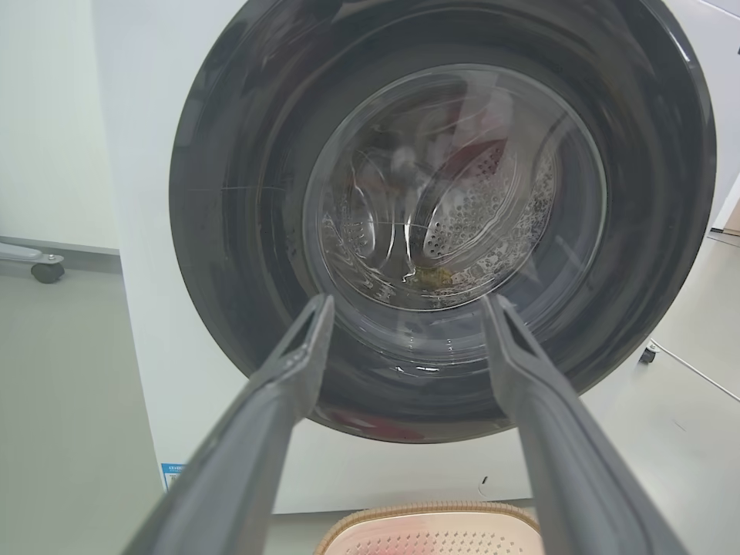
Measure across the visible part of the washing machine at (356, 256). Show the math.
Real span ≈ 53.9 cm
Edge pixels: (121, 256), (694, 256)
Span in pixels = 694 - 121 = 573 px
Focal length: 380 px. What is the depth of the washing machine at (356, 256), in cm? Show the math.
Depth = focal length * real span / span in pixels = 380 * 53.9 / 573 = 35.7 cm
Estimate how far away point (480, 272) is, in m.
0.430
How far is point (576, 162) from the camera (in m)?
0.345
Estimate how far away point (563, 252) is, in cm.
40.3
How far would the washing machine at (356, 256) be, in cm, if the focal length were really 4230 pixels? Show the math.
Depth = focal length * real span / span in pixels = 4230 * 53.9 / 573 = 397.9 cm
